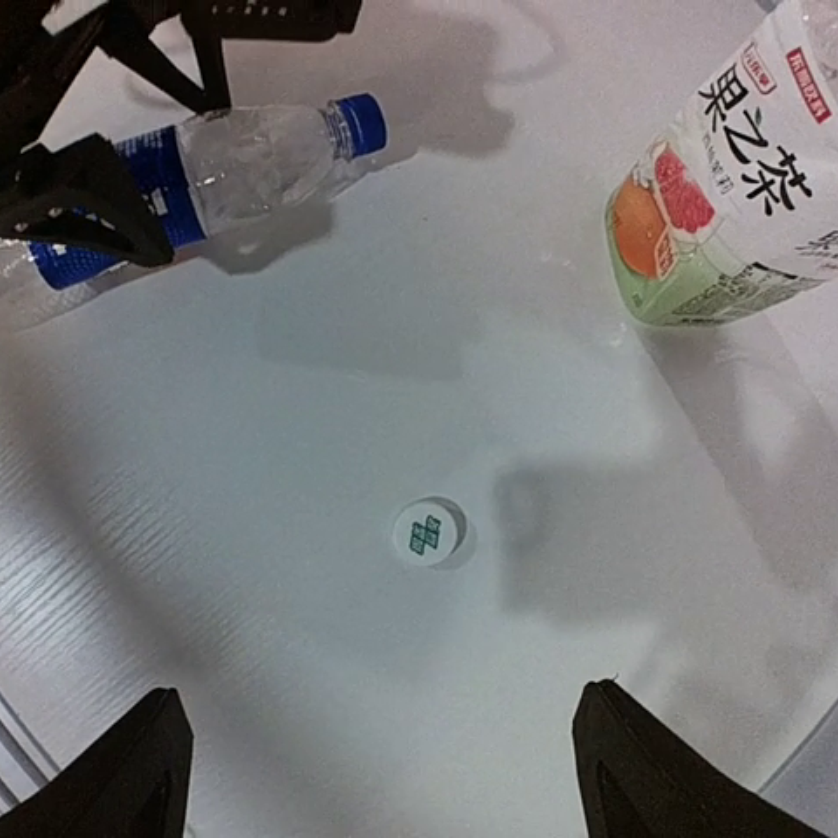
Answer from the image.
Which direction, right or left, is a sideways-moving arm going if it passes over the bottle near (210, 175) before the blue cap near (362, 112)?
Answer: Right
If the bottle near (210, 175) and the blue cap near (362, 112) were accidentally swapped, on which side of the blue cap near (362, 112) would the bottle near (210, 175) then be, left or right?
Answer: Right
